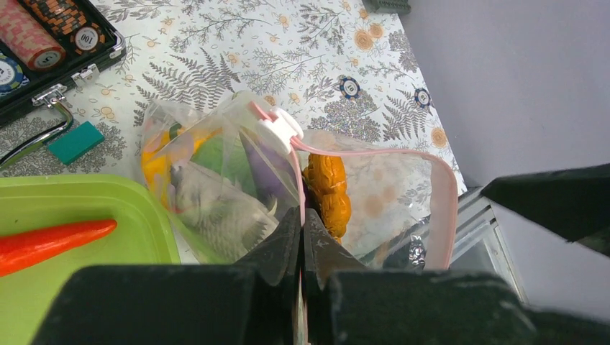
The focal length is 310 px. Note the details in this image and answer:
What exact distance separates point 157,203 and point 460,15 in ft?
1.955

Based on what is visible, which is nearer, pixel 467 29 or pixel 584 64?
pixel 584 64

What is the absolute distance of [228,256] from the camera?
0.636 ft

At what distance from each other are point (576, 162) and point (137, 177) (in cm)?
66.1

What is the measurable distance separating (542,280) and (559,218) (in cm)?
61.0

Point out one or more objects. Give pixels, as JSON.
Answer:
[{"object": "clear crinkly plastic bag", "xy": [388, 187]}]

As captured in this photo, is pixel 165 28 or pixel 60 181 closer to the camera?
pixel 60 181

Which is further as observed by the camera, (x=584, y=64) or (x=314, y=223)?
(x=584, y=64)

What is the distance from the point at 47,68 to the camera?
0.343 metres

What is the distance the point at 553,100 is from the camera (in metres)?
0.495

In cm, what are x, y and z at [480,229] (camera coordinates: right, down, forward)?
(35.3, 10.9, 62.1)

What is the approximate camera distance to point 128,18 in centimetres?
40.2

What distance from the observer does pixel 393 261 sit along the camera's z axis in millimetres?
513

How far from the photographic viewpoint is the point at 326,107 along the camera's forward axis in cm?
51.0

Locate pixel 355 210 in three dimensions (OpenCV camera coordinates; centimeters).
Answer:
(8.0, 5.6, 50.6)

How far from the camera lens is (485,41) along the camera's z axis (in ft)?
1.784

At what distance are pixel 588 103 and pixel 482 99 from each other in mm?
158

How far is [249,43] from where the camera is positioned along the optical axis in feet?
1.539
